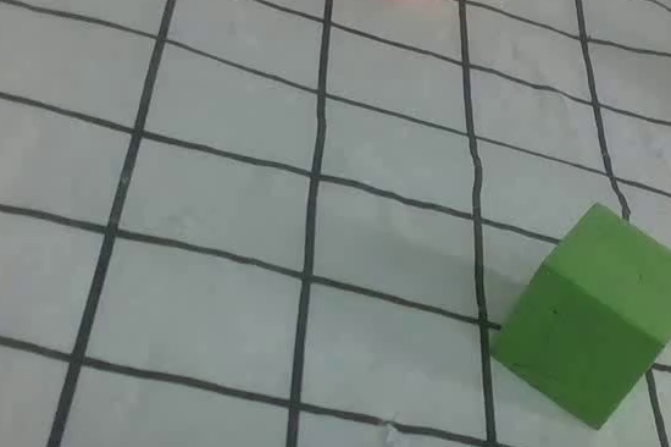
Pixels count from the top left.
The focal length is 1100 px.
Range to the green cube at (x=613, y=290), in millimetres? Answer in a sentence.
From the lens, the green cube at (x=613, y=290) is about 261 millimetres away.

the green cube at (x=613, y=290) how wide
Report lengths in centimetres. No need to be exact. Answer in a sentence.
The real width of the green cube at (x=613, y=290) is roughly 3 centimetres.

